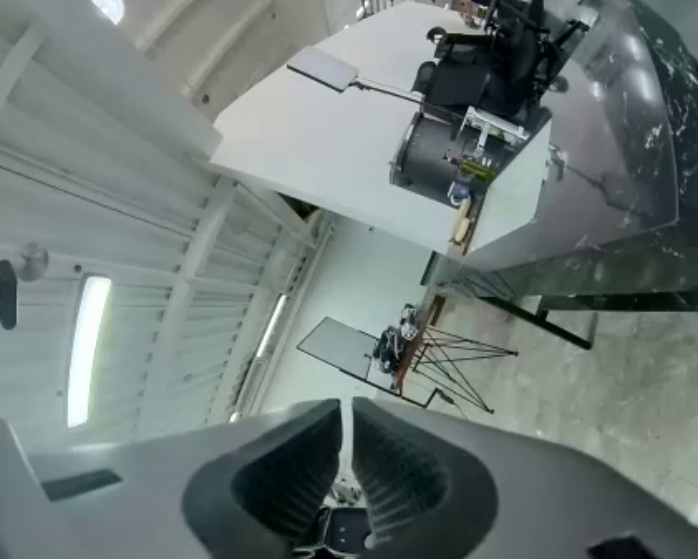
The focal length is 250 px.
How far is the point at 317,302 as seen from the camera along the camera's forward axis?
18.656 ft

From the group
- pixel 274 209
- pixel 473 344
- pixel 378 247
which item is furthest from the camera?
pixel 378 247

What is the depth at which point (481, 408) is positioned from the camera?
5.694ft

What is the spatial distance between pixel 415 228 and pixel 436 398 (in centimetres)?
219.1

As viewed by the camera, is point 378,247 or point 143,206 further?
point 378,247

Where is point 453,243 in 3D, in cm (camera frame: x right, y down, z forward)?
(46.0, -16.0, 104.6)

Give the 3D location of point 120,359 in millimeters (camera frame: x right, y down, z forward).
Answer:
(-2255, 792, 1876)

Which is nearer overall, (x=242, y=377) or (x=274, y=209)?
(x=274, y=209)

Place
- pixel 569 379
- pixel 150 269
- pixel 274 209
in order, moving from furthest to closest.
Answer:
pixel 274 209 > pixel 150 269 > pixel 569 379

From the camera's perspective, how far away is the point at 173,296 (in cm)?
232.6

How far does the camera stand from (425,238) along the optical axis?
1594mm

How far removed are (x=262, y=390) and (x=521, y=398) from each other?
5.655 meters

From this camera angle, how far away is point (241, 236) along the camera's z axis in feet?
10.639

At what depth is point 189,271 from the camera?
2.320 m

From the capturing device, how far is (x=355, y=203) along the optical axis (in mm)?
1630

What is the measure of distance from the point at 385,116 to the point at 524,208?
201.9cm

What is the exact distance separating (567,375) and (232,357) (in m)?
4.760

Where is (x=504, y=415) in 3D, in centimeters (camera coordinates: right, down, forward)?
(105.9, 92.2, 141.5)

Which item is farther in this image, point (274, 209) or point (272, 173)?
point (274, 209)

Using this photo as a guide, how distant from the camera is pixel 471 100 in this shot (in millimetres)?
1557

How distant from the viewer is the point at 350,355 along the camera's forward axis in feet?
10.939

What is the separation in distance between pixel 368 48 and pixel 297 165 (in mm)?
2300

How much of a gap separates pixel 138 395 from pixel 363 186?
330.6 centimetres
